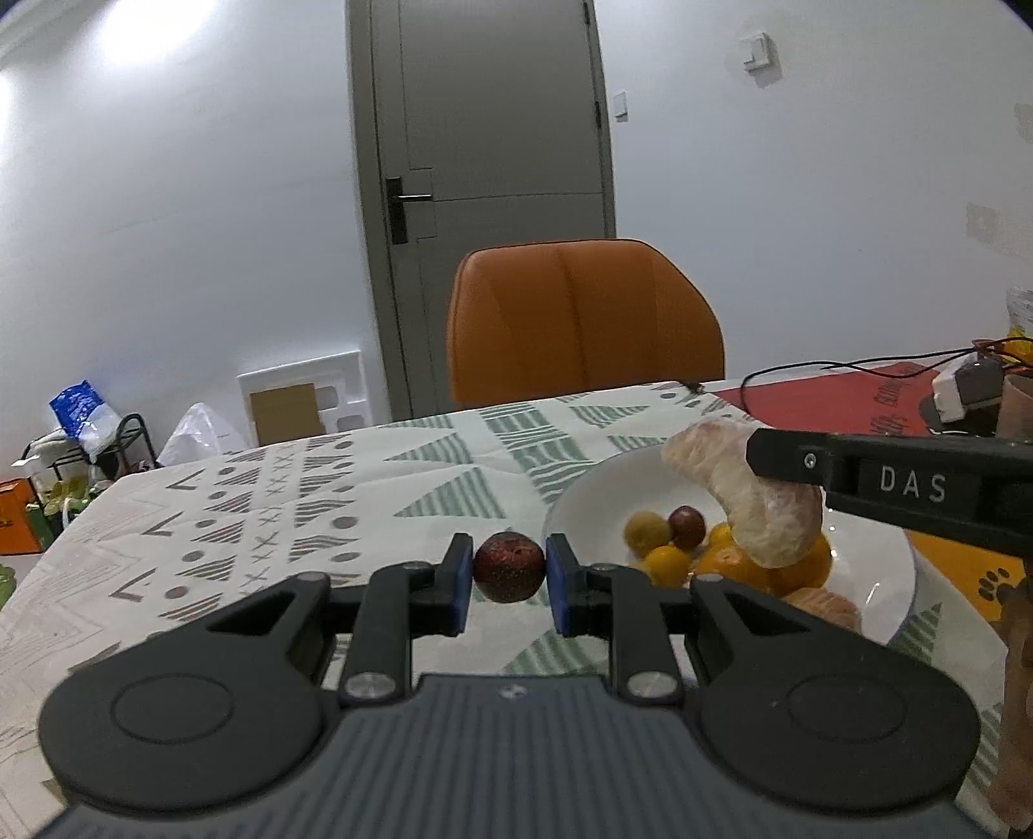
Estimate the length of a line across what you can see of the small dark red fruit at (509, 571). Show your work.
Actual size: about 2.1 cm
Opposite edges: (509, 530), (509, 603)
Size in the image = 603 - 530 = 73 px
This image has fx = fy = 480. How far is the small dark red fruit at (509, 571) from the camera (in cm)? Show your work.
Depth = focal length * actual size / size in the image = 480 * 2.1 / 73 = 13.8 cm
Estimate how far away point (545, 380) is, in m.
0.74
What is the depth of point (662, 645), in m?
0.07
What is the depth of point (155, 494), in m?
0.38
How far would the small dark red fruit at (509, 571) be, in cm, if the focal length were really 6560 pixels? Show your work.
Depth = focal length * actual size / size in the image = 6560 * 2.1 / 73 = 188.7 cm
